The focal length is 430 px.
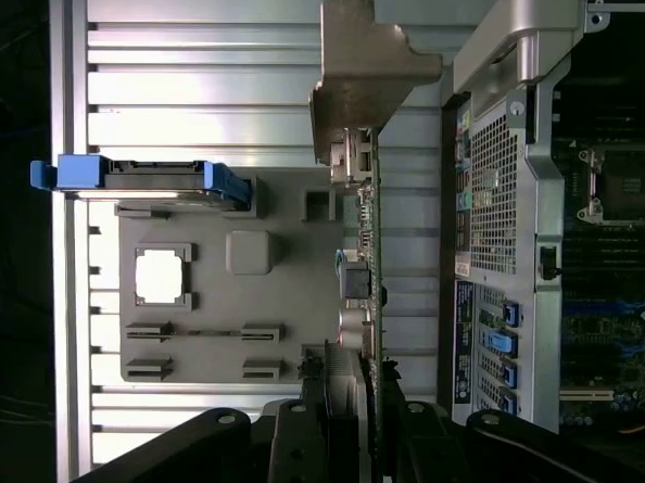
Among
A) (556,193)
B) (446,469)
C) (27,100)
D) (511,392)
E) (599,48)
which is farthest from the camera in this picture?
(27,100)

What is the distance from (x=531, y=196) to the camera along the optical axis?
25.7cm

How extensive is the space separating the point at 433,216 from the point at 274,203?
0.156 meters

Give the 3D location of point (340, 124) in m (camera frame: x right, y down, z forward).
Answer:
(0.005, -0.034, 0.126)

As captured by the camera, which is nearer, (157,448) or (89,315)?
(157,448)

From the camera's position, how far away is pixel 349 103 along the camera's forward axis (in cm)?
10.8

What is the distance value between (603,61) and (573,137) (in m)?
0.075

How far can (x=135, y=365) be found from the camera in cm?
39.8

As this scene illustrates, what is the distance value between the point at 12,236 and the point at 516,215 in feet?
4.897

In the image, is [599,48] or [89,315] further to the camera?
[89,315]

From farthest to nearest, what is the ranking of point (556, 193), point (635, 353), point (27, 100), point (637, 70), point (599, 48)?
point (27, 100)
point (635, 353)
point (637, 70)
point (599, 48)
point (556, 193)

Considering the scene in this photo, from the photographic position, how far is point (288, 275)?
0.417 meters

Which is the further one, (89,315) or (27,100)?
(27,100)

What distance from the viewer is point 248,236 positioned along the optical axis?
0.903 ft

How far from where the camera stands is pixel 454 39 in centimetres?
41.4

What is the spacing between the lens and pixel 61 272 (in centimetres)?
42.1

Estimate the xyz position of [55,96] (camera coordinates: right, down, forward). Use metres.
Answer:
(-0.264, -0.144, 0.424)

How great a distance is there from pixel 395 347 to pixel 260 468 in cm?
33.7

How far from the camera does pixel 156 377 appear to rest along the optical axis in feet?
1.288

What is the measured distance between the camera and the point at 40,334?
1.306 metres

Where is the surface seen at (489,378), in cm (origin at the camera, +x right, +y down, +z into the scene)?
(14.6, 12.0, 36.9)

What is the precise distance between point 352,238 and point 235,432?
1.093ft

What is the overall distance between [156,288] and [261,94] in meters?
0.211
